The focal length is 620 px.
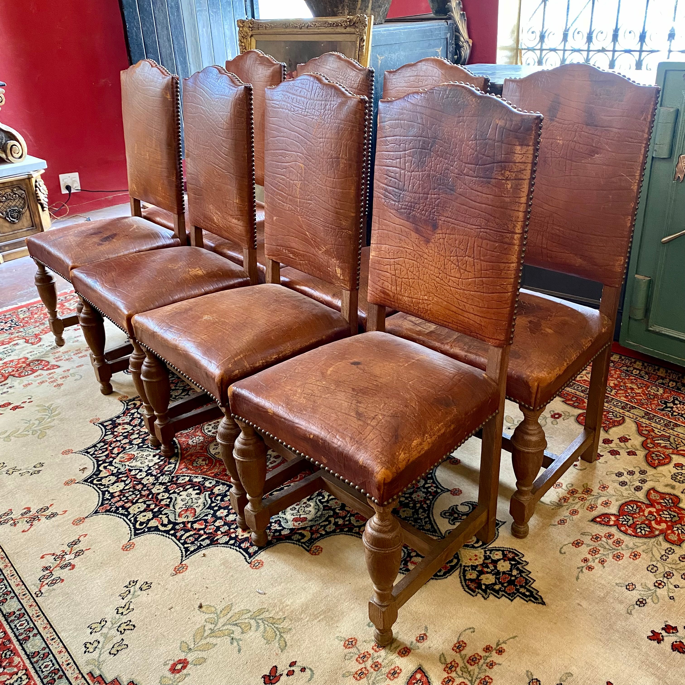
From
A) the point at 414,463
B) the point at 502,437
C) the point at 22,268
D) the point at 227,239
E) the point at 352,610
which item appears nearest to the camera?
the point at 414,463

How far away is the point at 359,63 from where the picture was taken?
2279 mm

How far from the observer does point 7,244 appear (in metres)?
3.63

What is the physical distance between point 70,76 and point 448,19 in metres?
2.58

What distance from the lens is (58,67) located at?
4062mm

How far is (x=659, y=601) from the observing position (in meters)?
1.37

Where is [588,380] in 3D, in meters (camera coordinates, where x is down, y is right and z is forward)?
(0.14, 0.89, 2.26)

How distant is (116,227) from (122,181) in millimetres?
2462

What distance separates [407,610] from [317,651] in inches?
8.7

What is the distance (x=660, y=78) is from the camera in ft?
6.30

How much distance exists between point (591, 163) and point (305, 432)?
960 mm

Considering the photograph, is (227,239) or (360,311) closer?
(360,311)

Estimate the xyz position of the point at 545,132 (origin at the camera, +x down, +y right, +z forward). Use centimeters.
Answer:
(-53, 52, 159)

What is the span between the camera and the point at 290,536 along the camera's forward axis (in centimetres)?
161

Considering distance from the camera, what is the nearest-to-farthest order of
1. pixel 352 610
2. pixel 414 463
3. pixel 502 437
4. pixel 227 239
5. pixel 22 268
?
pixel 414 463 < pixel 352 610 < pixel 502 437 < pixel 227 239 < pixel 22 268

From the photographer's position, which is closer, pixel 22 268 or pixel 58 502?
pixel 58 502

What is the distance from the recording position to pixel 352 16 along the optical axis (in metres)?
2.50

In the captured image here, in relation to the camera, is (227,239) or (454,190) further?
(227,239)

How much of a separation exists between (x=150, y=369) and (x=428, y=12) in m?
2.64

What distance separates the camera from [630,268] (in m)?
2.21

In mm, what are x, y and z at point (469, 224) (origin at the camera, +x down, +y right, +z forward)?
(-241, 260, 1276)

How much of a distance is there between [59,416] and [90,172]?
279 centimetres

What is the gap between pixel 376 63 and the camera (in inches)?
104
